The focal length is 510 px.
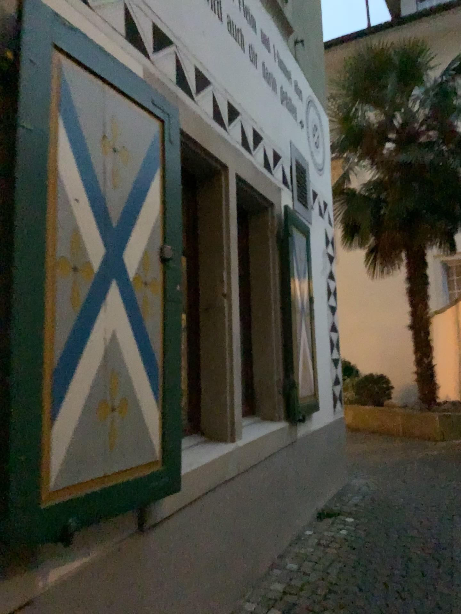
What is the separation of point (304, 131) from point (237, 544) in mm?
3519

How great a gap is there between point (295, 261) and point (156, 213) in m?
2.25

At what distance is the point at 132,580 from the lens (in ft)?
5.94

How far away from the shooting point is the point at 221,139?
9.35ft

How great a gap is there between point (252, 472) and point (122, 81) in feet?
6.91

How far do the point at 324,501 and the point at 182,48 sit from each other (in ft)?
11.1

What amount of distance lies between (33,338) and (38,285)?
14 cm

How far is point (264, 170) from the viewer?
3521 mm

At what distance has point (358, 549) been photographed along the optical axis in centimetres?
323

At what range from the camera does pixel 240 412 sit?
10.4ft

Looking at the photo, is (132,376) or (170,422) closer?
(132,376)

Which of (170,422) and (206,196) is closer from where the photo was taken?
(170,422)

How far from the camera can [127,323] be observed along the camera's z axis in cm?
174

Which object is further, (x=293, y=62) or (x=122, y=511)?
(x=293, y=62)

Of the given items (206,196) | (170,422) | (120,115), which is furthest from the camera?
(206,196)

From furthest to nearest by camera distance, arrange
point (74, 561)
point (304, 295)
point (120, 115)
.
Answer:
point (304, 295)
point (120, 115)
point (74, 561)

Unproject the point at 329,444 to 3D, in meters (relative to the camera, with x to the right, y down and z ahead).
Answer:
(0.88, 1.28, 4.56)

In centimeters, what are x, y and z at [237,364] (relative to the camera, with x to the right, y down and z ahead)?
(5, 36, 284)

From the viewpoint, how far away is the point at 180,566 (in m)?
2.12

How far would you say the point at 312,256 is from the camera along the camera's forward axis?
439cm

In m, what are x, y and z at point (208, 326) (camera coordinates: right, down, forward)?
(-0.11, 0.14, 2.85)

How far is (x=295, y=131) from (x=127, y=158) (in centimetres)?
286

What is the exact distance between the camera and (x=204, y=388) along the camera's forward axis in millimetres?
2828
